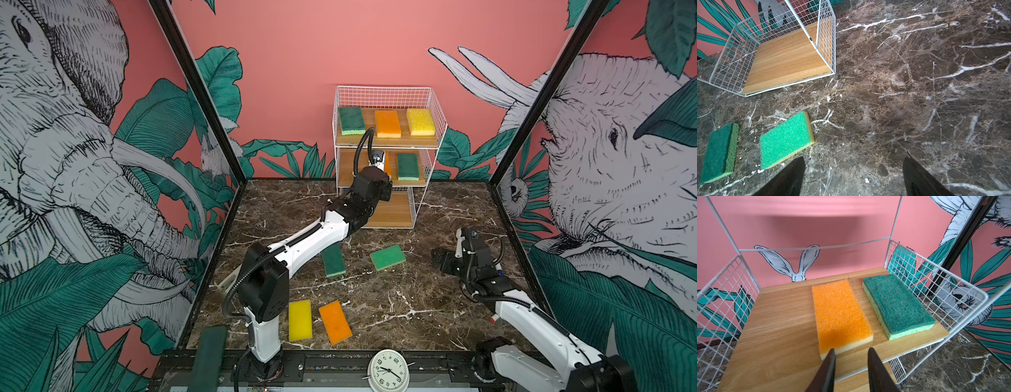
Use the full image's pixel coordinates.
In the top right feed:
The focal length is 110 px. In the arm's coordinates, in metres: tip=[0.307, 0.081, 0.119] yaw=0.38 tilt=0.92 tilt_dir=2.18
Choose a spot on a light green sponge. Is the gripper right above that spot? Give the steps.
Light green sponge: at (785, 138)
Going straight down, the gripper lands at: (870, 158)
Offset right in the image ≈ -0.171 m
Offset up in the image ≈ 0.036 m
Image right, in the arm's axes = (cos(yaw), sin(yaw)) = (cos(0.38), sin(0.38)) = (0.929, 0.371)
Image up, in the arm's axes = (-sin(yaw), cos(yaw)) = (-0.371, 0.929)
Move = offset right * image right + offset up * image up = -0.171 * (0.929, 0.371) + 0.036 * (-0.371, 0.929) = (-0.172, -0.030) m
Target = tip + move = (0.307, 0.081) + (-0.172, -0.030) = (0.135, 0.051) m
Distance to move = sqrt((-0.172)^2 + (-0.030)^2) = 0.175 m
Lined up (within 0.02 m)? 0.175 >= 0.02, so no
